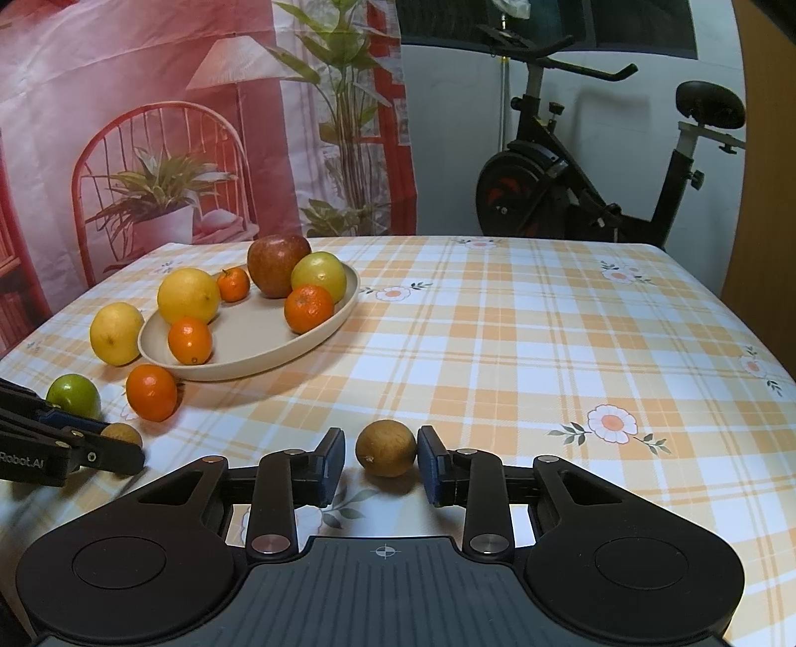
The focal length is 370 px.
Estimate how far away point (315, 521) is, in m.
0.151
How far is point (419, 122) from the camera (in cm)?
131.4
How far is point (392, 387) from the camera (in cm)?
22.5
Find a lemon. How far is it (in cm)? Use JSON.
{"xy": [189, 290], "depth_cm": 28.3}
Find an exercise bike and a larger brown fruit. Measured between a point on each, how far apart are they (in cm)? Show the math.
Exercise bike: pixel (532, 191), depth ~ 112.9 cm
Larger brown fruit: pixel (274, 255), depth ~ 30.6 cm
Gap in the image plane ~ 76.7 cm
Depth gap = 112.9 - 30.6 = 82.3 cm
Distance = sqrt(gap in the image plane**2 + depth gap**2) = sqrt(76.7**2 + 82.3**2) = 112.5 cm
